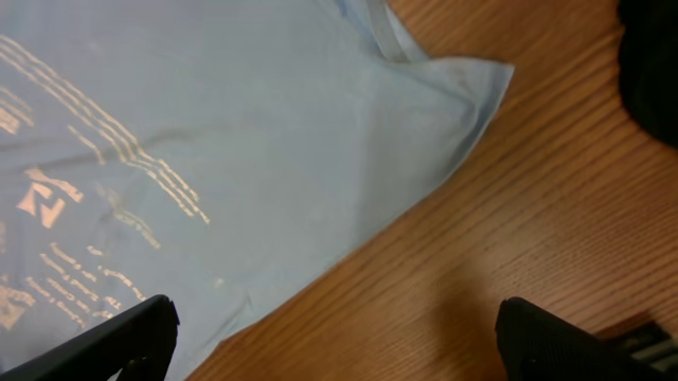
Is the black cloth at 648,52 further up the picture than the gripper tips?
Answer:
Yes.
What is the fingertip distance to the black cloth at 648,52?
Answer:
The black cloth at 648,52 is 245 mm away.
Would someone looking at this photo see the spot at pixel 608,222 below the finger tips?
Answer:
No.
